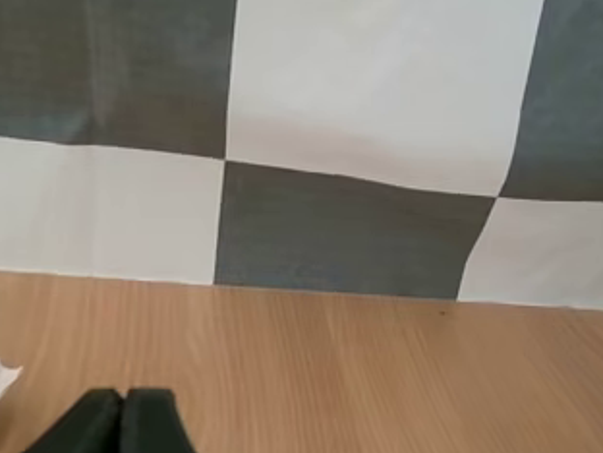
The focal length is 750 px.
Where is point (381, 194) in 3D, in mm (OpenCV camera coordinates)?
(45, -19, 440)

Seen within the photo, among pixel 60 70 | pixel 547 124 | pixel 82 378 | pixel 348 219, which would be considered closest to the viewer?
pixel 82 378

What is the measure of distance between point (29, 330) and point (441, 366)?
22.5 centimetres

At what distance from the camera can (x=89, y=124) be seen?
410mm

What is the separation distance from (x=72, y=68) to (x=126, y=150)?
5.7 centimetres

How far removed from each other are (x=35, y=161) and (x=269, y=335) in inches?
6.60

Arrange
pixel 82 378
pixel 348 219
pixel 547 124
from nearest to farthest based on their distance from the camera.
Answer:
pixel 82 378 < pixel 547 124 < pixel 348 219

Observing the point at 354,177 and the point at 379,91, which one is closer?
the point at 379,91

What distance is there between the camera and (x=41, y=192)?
42.7cm

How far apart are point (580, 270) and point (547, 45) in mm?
151

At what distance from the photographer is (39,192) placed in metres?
0.427

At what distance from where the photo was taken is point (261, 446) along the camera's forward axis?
343 millimetres

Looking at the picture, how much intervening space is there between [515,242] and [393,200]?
0.082 metres

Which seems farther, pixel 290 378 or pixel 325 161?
pixel 325 161

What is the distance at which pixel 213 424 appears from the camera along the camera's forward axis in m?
0.350

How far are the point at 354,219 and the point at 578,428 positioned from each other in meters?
0.161

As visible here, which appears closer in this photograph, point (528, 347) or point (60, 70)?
point (60, 70)

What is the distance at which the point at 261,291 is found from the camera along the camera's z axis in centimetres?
46.6

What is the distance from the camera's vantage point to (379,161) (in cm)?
42.6

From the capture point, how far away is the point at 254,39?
14.88 inches

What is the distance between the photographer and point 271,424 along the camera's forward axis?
357 mm

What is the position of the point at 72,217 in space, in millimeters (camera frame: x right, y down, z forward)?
(-137, -5, 436)

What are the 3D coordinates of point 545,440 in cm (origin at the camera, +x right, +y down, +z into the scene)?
(11.8, 10.4, 38.0)
